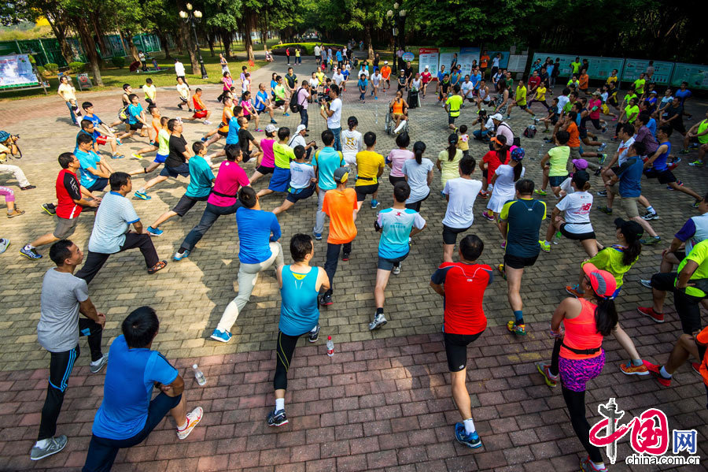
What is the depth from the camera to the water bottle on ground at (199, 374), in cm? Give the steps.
Edge pixels: (193, 364), (204, 385)
Physical size across the line of sight ≈ 29.6 cm
Apparent size = √((204 - 193)² + (385 - 364)²) = 24 px
Focal length ≈ 350 px
Distance from the camera = focal length · physical size / apparent size = 350 · 29.6 / 24 = 431.7 cm
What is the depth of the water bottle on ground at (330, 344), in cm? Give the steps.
Edge pixels: (329, 335), (330, 356)
Physical size across the line of sight ≈ 27.9 cm
Apparent size = √((330 - 329)² + (356 - 335)²) = 21 px
Distance from the camera = focal length · physical size / apparent size = 350 · 27.9 / 21 = 465.0 cm
